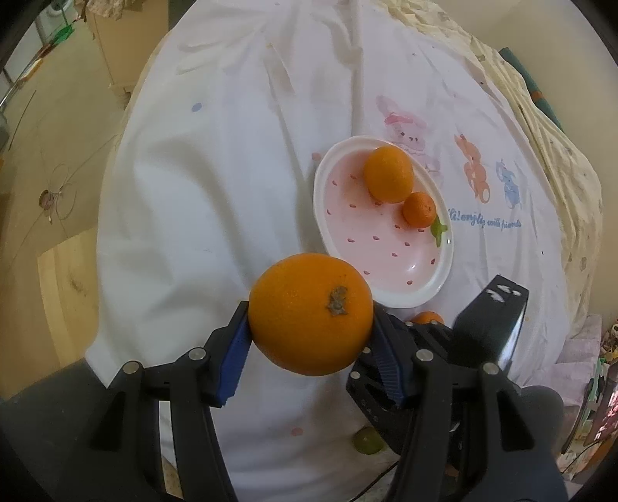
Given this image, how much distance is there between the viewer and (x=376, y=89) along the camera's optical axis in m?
0.30

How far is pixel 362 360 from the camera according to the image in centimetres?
16.2

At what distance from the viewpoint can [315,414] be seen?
0.586 feet

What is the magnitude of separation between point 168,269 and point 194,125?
0.408ft

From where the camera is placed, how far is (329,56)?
0.27 metres

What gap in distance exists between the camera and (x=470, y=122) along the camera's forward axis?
381mm

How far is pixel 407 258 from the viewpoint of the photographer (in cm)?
26.9

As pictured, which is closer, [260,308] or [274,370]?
[260,308]

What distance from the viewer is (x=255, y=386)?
0.17 m

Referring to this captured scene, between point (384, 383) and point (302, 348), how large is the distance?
0.04 metres

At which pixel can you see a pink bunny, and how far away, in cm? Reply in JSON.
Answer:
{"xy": [404, 125], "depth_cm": 30.3}

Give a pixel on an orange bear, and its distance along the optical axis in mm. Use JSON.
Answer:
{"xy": [474, 166], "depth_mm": 350}

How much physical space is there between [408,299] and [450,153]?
27.0cm

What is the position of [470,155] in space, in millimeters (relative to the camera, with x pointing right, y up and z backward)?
(307, 182, -352)

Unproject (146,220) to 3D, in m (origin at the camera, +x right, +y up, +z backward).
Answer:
(-0.130, 0.024, -0.159)

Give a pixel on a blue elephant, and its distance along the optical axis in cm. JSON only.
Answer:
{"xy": [508, 187], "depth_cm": 38.7}

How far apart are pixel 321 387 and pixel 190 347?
0.392 ft

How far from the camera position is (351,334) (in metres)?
0.09

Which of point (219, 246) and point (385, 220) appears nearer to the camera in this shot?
point (219, 246)

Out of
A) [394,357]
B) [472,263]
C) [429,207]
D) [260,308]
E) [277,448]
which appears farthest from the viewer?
[472,263]

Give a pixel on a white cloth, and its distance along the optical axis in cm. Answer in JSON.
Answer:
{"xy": [231, 185], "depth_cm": 18.4}
